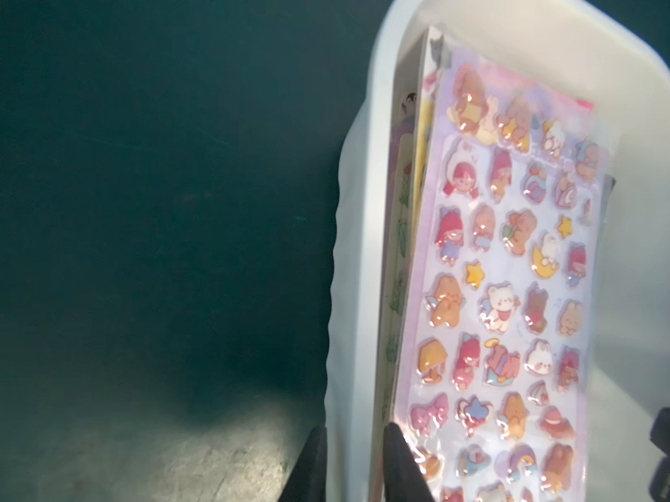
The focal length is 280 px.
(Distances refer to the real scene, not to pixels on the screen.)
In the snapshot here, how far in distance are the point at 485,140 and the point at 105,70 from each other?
14.2 cm

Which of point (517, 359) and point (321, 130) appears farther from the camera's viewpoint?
point (321, 130)

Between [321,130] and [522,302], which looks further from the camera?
[321,130]

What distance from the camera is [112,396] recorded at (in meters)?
0.108

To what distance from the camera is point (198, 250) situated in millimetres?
118

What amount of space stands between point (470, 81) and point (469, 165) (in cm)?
3.0

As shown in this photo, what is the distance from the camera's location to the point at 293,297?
128mm

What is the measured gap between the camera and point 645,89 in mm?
116

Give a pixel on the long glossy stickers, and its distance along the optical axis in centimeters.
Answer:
(510, 283), 11.1 centimeters

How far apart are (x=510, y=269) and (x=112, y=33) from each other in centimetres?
17.3

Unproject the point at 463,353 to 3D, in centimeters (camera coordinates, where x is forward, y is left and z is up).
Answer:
(10.4, -5.0, -3.7)

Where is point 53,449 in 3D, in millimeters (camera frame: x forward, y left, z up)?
(102, 98, -65)

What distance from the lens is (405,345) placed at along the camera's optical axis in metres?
0.099

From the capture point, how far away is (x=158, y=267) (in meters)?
0.114

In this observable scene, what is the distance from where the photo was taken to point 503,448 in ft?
0.359

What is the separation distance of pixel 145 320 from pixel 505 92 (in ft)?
0.536

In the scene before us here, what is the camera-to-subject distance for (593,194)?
4.85 inches
